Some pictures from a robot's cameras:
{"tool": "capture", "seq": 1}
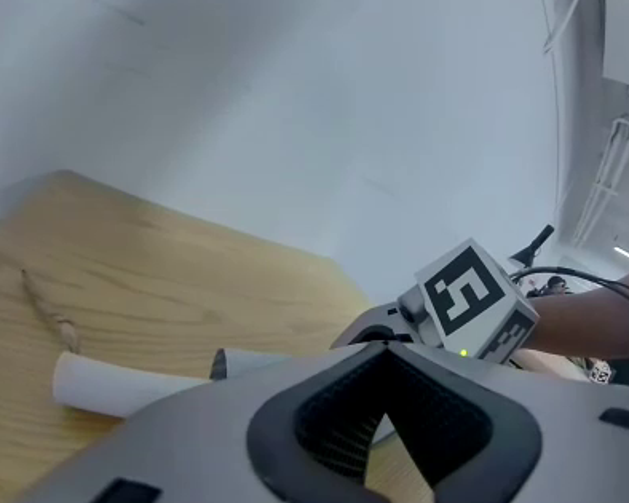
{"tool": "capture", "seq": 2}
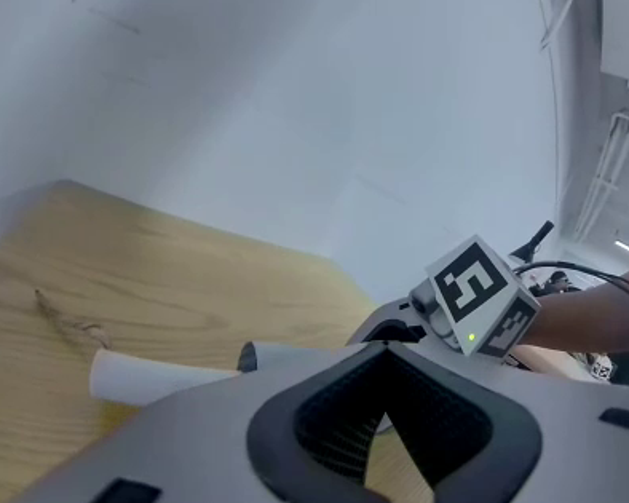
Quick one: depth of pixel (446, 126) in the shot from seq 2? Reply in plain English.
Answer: From where the picture was taken, pixel (446, 126) in the shot from seq 2 is about 60.1 cm away.
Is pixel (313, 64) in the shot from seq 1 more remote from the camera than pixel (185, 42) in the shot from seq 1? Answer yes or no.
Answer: Yes.
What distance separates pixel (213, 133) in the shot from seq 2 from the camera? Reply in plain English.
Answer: In camera coordinates, pixel (213, 133) in the shot from seq 2 has a depth of 39.4 cm.
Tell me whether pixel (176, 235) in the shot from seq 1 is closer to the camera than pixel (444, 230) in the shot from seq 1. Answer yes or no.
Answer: Yes.
